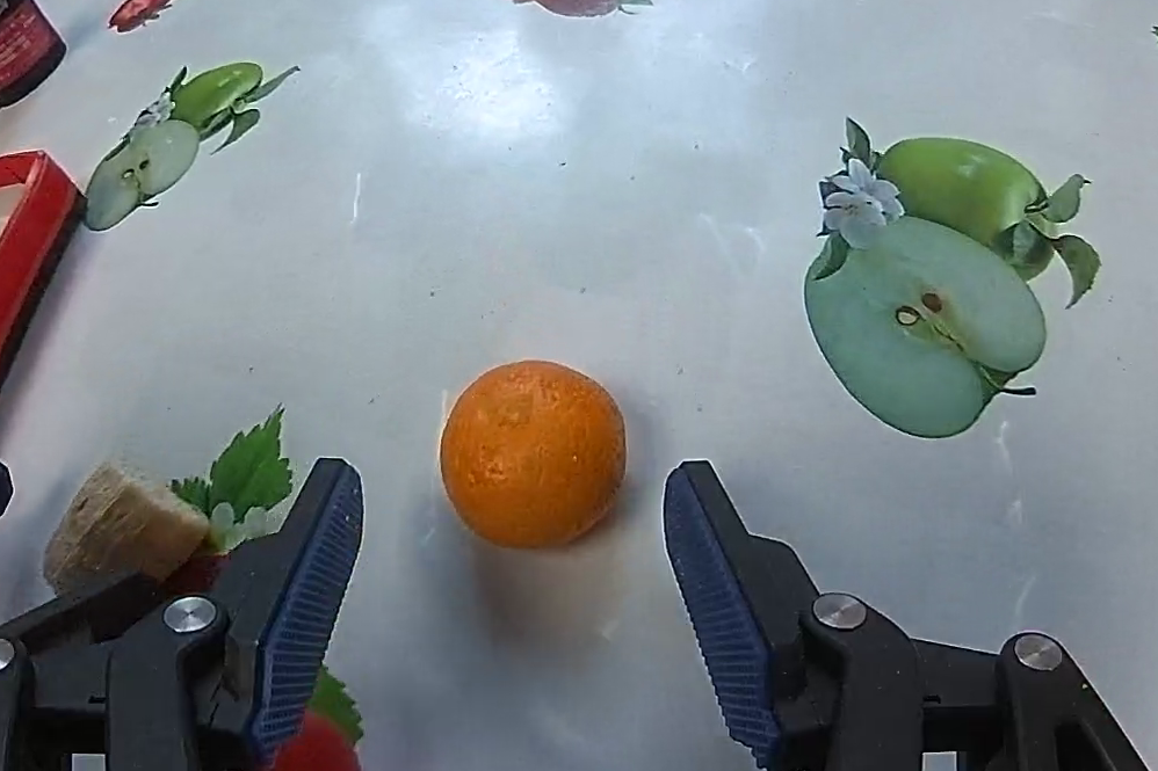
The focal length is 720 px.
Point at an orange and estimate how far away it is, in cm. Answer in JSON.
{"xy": [533, 443], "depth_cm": 11.9}
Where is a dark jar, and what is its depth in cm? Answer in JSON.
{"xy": [4, 35], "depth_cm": 31.2}
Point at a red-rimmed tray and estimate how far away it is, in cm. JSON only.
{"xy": [4, 233], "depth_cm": 19.9}
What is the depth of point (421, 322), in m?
0.17
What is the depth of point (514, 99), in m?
0.21
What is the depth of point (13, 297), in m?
0.20
